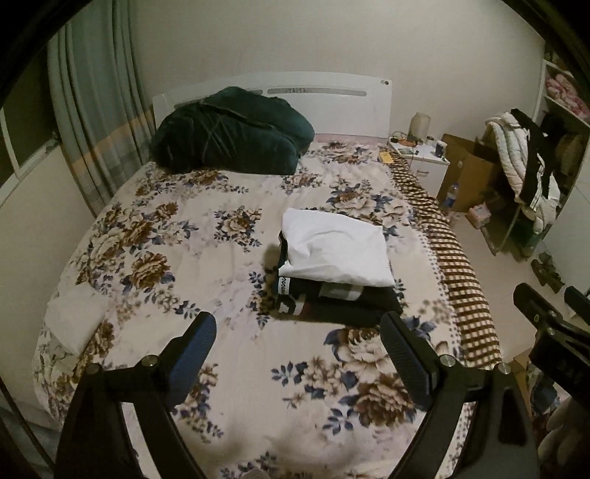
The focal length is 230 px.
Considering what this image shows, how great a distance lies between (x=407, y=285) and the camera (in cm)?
56.8

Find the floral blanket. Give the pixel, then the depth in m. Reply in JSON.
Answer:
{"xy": [177, 239], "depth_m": 0.696}

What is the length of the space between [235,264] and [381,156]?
958mm

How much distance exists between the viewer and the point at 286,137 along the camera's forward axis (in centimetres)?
95.2

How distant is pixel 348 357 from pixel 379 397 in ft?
0.392

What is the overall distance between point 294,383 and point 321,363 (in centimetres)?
7.4

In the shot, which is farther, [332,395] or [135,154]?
[135,154]

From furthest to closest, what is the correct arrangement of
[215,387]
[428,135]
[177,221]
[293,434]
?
[428,135] > [177,221] > [215,387] > [293,434]

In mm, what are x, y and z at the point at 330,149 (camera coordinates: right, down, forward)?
(179, -555, 1143)

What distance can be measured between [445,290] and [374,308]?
0.260 meters

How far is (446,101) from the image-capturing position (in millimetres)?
1106

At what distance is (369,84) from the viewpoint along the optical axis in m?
1.084

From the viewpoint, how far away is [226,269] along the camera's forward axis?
24.68 inches

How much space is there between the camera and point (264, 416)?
372 mm

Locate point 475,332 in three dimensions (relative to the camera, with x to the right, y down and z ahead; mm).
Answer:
(485, 221, 448)

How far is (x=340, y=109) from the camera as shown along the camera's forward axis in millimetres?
1204

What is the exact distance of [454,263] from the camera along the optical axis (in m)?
0.607
